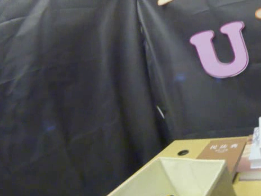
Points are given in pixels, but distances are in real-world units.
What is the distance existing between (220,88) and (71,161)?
925 millimetres

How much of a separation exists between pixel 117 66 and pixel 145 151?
606 millimetres

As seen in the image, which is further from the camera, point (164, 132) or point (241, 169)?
point (164, 132)

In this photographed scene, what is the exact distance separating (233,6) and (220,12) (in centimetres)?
9.3

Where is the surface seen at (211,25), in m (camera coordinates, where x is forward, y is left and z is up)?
(0.959, -0.419, 0.516)

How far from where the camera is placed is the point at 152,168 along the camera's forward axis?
434 millimetres

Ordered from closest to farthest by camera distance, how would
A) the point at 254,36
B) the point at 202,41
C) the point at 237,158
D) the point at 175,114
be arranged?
the point at 237,158 < the point at 254,36 < the point at 202,41 < the point at 175,114

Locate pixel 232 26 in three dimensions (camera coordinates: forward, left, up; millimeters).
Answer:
(856, -502, 483)

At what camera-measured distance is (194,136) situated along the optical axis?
3.685 ft

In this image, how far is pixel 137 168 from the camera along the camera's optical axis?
1032 mm

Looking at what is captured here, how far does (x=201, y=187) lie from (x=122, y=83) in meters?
0.871

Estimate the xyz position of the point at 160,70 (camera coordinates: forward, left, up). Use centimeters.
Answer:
(119.8, -18.3, 20.2)

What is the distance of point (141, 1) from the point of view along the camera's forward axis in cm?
130.3

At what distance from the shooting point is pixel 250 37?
78.9 cm

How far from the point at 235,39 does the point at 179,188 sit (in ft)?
2.947

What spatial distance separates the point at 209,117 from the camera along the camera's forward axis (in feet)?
3.406

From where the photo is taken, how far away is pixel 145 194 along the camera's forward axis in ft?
1.295

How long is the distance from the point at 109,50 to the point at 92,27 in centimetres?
21.7

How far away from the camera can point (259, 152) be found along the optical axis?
0.415 meters

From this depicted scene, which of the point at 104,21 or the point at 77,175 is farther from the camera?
the point at 104,21

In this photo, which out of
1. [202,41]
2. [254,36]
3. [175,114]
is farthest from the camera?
[175,114]

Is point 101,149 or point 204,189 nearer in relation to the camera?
point 204,189

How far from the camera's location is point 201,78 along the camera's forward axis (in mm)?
1056
